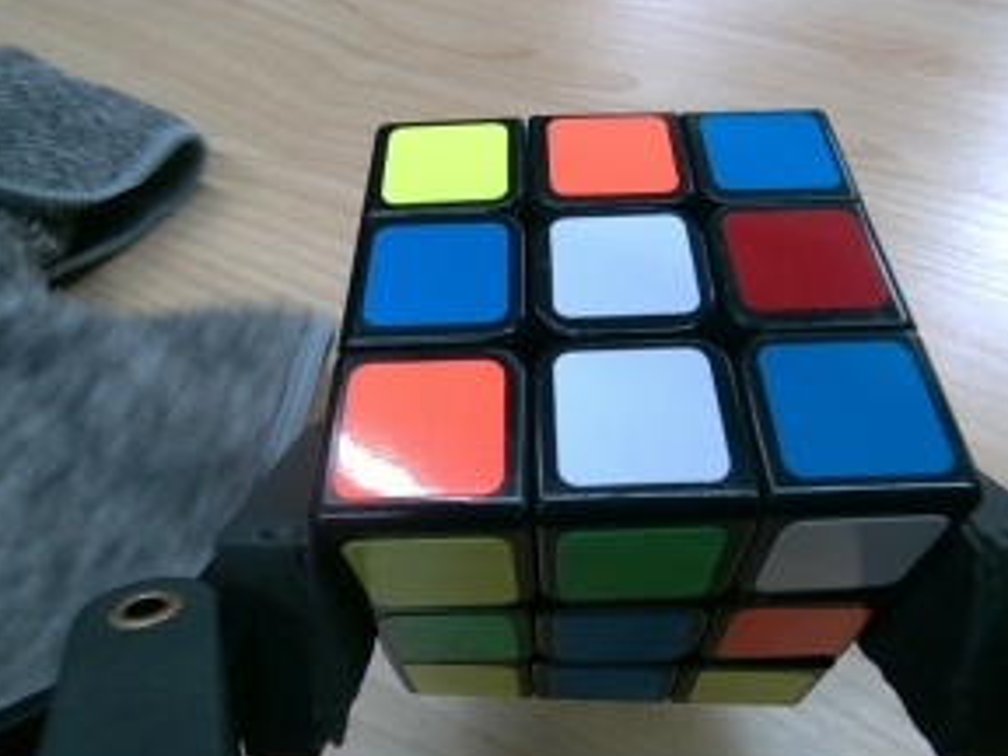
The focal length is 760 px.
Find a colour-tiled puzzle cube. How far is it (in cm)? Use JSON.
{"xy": [645, 463], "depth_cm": 6.7}
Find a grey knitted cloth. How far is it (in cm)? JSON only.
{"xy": [8, 502], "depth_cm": 16.0}
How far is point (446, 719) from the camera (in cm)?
13.8
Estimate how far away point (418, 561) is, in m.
0.071
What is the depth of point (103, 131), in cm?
21.2
